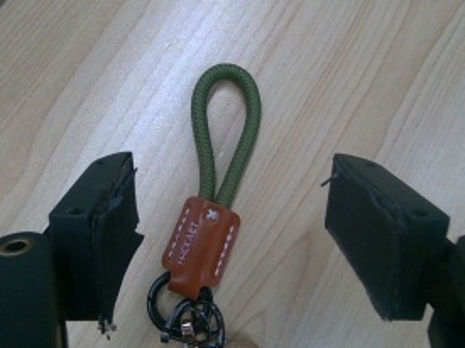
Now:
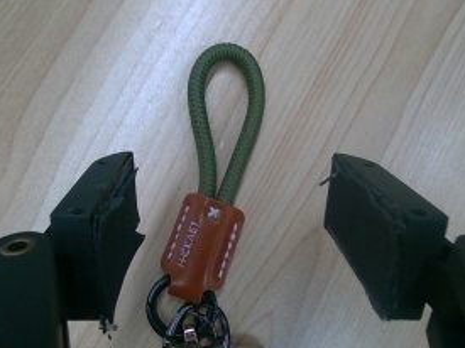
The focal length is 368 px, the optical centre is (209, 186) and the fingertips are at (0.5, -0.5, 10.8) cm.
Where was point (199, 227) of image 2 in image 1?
[198, 227]
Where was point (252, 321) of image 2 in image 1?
[246, 319]
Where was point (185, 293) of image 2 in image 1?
[184, 289]
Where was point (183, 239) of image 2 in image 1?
[183, 238]
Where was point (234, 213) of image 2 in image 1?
[230, 216]
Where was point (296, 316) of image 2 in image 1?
[287, 316]
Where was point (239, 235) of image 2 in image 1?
[235, 237]
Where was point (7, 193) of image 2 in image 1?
[24, 193]
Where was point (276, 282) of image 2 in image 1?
[269, 283]
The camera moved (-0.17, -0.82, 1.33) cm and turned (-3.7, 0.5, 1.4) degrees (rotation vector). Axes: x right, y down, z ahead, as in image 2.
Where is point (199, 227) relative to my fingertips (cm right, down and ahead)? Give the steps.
Same point in image 1: (198, 227)
Lens distortion: small
With the camera's turn undone = (198, 227) rotated by (3.7, -0.5, -1.4) degrees = (196, 203)
Shift in y = 203 − 227 = -24 px
Pixels from centre = 203 − 186 = 17 px
Depth = (focal length × move down − pixels from centre × move ahead) / shift = (368 × (-0.82) − 17 × 1.33) / (-24) = (-301.76 − 22.61) / (-24) = -324.37 / (-24) = 13.5 cm
Right of the camera = (x − centre x) × depth / focal length = (199 − 209) × 13.5 / 368 = -0.4 cm
Down from the camera = (y − centre y) × depth / focal length = (227 − 186) × 13.5 / 368 = 1.5 cm
From the fingertips = (right, down, depth) − fingertips = (-0.4, 1.5, 13.5) − (0.5, -0.5, 10.8) = (-0.9, 2.0, 2.7) cm
Between the fingers? no
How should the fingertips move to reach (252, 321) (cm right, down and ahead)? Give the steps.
Same point in image 1: (246, 319)
Lens distortion: small
With the camera's turn undone = (246, 319) rotated by (3.7, -0.5, -1.4) degrees = (245, 292)
Shift in y = 292 − 321 = -29 px
Pixels from centre = 292 − 186 = 106 px
Depth = (focal length × move down − pixels from centre × move ahead) / shift = (368 × (-0.82) − 106 × 1.33) / (-29) = (-301.76 − 140.98) / (-29) = -442.74 / (-29) = 15.3 cm
Right of the camera = (x − centre x) × depth / focal length = (252 − 209) × 15.3 / 368 = 1.8 cm
Down from the camera = (y − centre y) × depth / focal length = (321 − 186) × 15.3 / 368 = 5.6 cm
From the fingertips = (right, down, depth) − fingertips = (1.8, 5.6, 15.3) − (0.5, -0.5, 10.8) = (1.3, 6.1, 4.5) cm
Between the fingers? no
